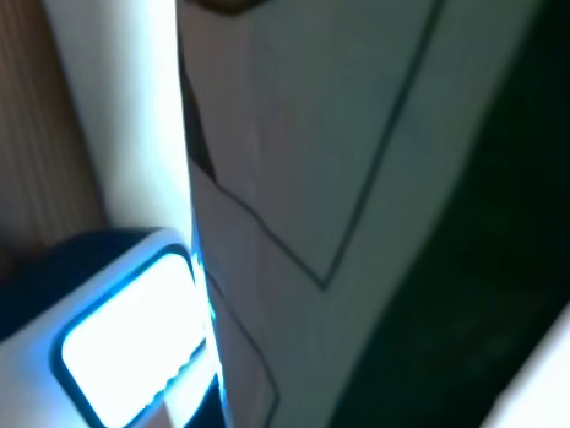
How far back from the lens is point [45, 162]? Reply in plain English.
Point [45, 162] lies at roughly 0.231 m from the camera.
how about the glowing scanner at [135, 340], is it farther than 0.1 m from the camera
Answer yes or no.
Yes
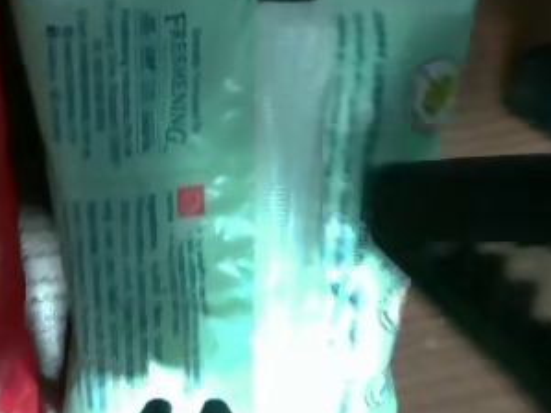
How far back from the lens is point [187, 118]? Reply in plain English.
Point [187, 118] lies at roughly 0.094 m from the camera.
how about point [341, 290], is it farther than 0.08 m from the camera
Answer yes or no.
Yes
